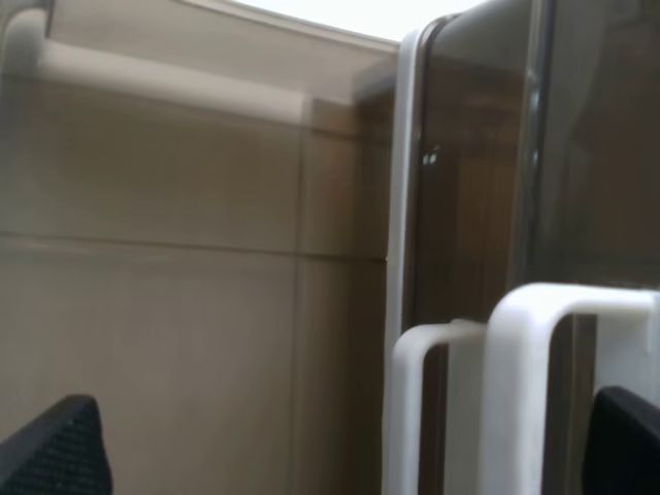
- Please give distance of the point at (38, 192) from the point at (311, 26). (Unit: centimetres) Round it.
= 14
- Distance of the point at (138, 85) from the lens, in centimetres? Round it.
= 28
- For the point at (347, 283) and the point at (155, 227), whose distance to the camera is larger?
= point at (347, 283)
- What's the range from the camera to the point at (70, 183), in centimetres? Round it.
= 28
